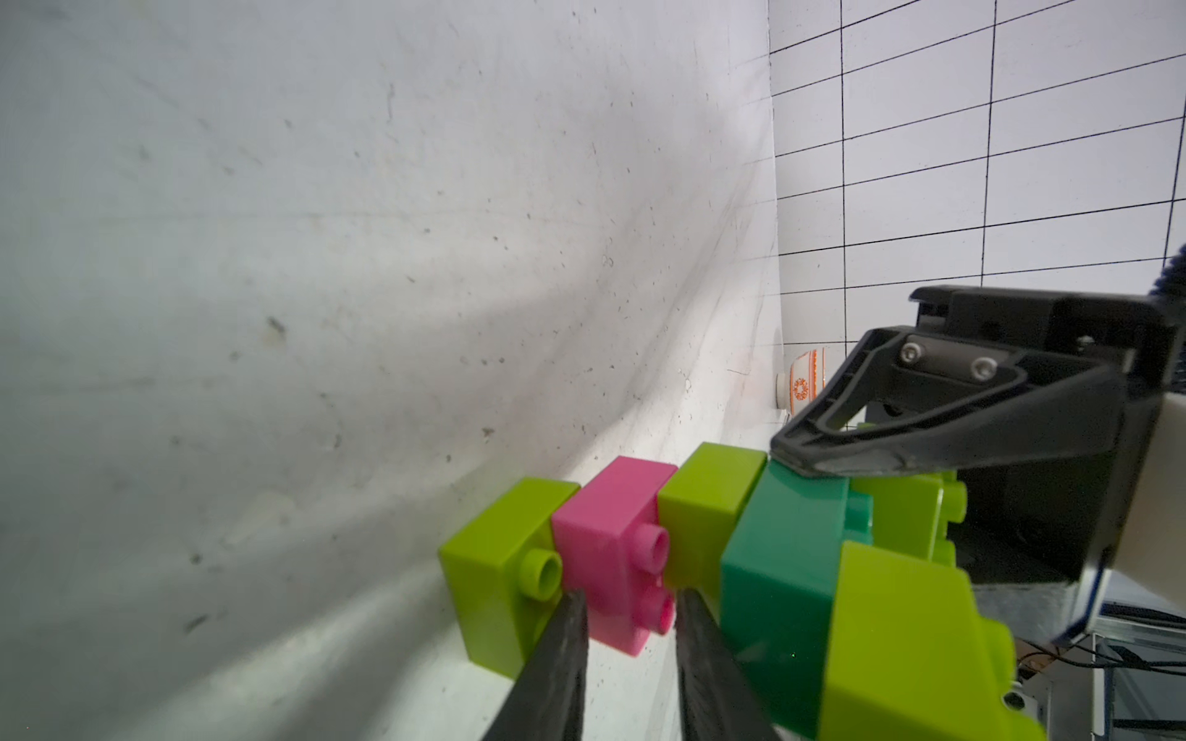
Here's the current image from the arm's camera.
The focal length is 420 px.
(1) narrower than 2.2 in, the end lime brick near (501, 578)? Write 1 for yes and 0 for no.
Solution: 1
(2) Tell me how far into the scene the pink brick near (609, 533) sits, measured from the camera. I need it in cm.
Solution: About 9 cm.
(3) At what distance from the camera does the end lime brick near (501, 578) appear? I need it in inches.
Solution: The end lime brick near (501, 578) sits about 3 in away.
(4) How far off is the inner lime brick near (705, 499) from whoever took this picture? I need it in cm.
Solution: Roughly 10 cm from the viewpoint.
